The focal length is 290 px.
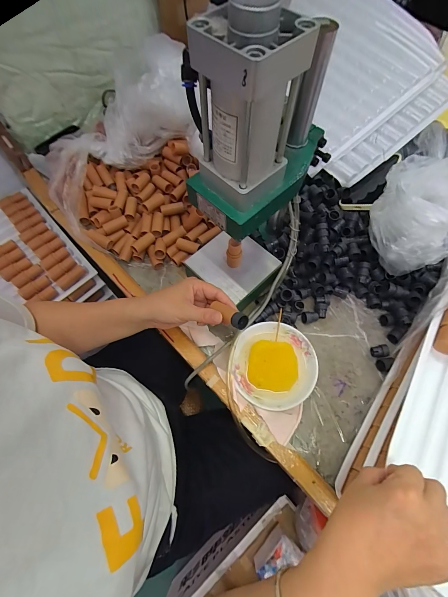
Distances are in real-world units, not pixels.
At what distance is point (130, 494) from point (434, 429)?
1.193 feet

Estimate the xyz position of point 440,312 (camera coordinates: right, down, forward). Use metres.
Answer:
(0.304, 0.020, 0.401)

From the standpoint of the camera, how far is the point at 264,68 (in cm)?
19.3

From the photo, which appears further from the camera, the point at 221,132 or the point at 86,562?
the point at 221,132

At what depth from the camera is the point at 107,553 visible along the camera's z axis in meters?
0.20

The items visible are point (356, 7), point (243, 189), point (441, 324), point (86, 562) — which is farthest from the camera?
point (356, 7)

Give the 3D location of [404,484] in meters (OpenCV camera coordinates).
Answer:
(0.152, 0.157, 0.241)

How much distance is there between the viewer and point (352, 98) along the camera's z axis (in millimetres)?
558

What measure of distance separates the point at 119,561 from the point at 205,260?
0.39 meters

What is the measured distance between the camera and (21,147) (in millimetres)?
615

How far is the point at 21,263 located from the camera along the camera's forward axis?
572 mm

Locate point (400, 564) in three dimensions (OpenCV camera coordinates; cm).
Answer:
(13.8, 20.9, 22.4)

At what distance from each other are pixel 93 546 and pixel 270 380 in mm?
300

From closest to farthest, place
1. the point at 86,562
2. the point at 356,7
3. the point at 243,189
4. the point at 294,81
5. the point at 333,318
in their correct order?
1. the point at 86,562
2. the point at 294,81
3. the point at 243,189
4. the point at 333,318
5. the point at 356,7

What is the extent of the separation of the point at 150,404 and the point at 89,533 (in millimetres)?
235

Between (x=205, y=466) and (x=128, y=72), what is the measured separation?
730 millimetres

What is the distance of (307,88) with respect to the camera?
31.0cm

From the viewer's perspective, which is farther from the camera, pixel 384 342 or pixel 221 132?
pixel 384 342

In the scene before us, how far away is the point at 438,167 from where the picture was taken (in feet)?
1.27

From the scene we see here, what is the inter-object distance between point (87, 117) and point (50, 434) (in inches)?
29.12

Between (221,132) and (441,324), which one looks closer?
(221,132)

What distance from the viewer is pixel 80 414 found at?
0.847ft

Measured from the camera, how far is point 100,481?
231 millimetres
